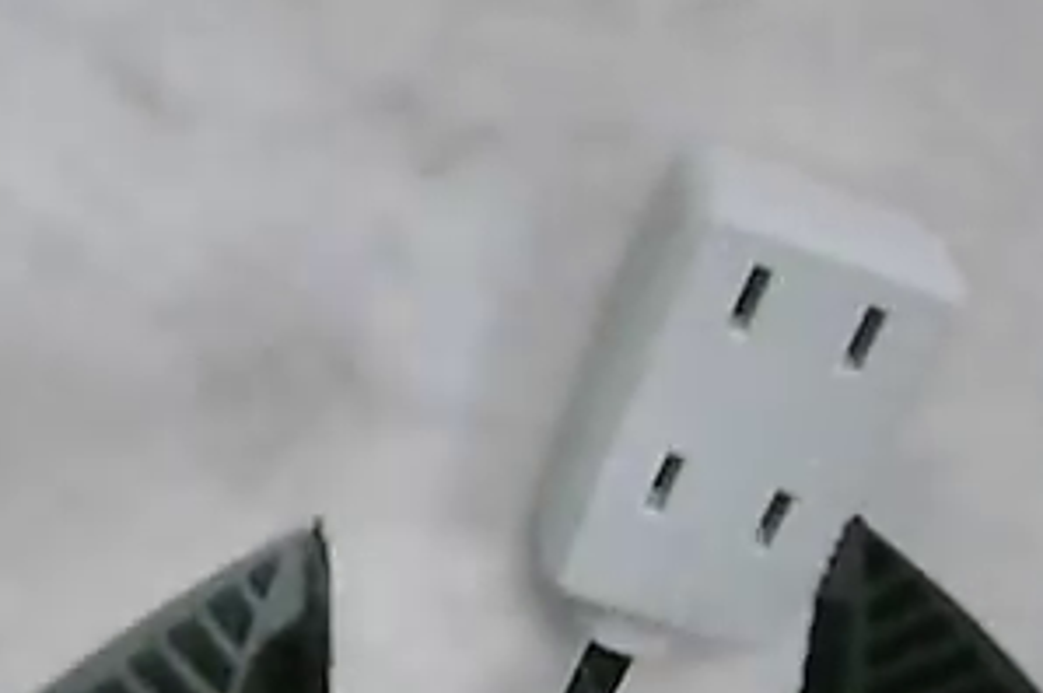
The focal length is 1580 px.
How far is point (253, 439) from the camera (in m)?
0.182
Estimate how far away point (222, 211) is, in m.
0.173
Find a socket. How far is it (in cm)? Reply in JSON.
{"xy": [736, 400], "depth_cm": 15.5}
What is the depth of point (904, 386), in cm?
15.4
